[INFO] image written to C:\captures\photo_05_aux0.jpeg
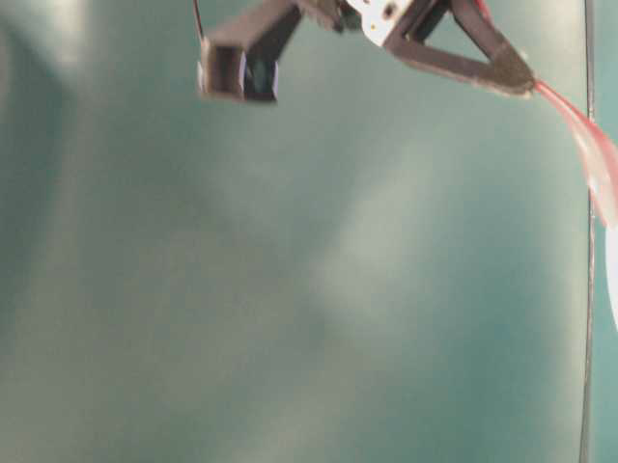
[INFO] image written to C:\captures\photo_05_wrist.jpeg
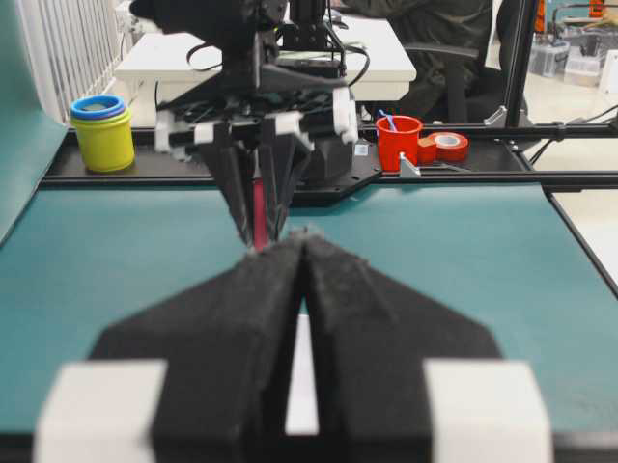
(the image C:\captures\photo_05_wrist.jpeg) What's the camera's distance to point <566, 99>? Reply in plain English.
The depth of point <566, 99> is 324.6 cm.
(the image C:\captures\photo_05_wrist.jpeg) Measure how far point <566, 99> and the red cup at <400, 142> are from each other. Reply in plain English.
Between point <566, 99> and the red cup at <400, 142>, the distance is 282.3 cm.
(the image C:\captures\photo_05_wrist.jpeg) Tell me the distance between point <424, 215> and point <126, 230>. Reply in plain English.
Point <424, 215> and point <126, 230> sit about 33.9 cm from each other.
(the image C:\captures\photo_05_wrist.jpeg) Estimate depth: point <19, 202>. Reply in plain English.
The depth of point <19, 202> is 71.1 cm.
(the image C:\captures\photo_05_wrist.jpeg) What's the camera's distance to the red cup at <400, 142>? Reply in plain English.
The estimated depth of the red cup at <400, 142> from the camera is 79.9 cm.
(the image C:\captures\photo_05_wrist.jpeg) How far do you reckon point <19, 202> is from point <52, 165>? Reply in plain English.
The distance from point <19, 202> to point <52, 165> is 12.1 cm.
